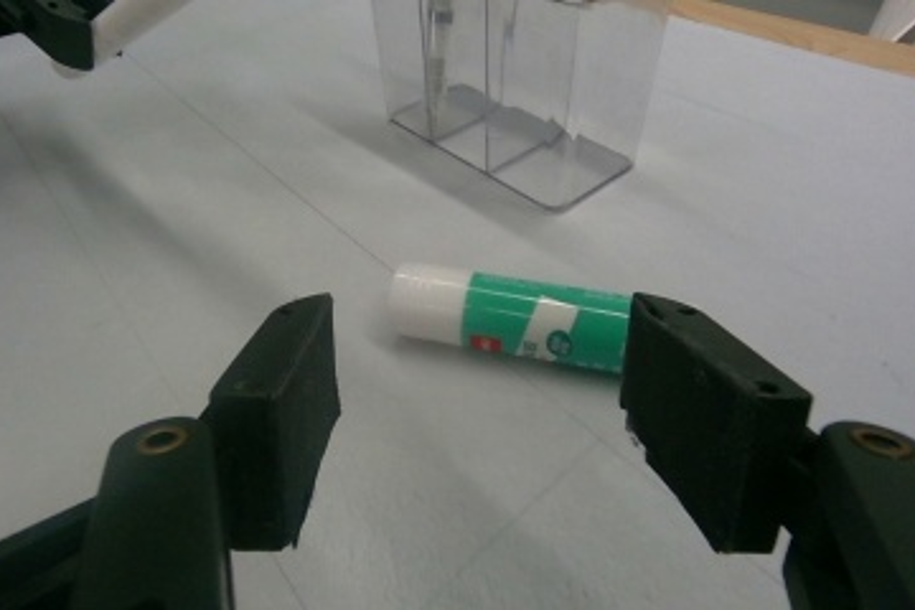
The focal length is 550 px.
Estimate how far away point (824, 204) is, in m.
0.230
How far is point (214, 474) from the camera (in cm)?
6.2
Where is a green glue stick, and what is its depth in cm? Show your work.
Pixel: (537, 321)
Edges: (502, 351), (514, 279)
Apparent size = sqrt((514 - 502)^2 + (351 - 279)^2) = 73 px
Real size: about 2.3 cm
Depth = focal length * real size / apparent size = 550 * 2.3 / 73 = 17.3 cm
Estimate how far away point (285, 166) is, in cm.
28.1
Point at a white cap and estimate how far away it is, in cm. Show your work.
Pixel: (425, 303)
Edges: (389, 296), (465, 308)
Apparent size = sqrt((465 - 389)^2 + (308 - 296)^2) = 77 px
Real size: about 2.5 cm
Depth = focal length * real size / apparent size = 550 * 2.5 / 77 = 17.9 cm
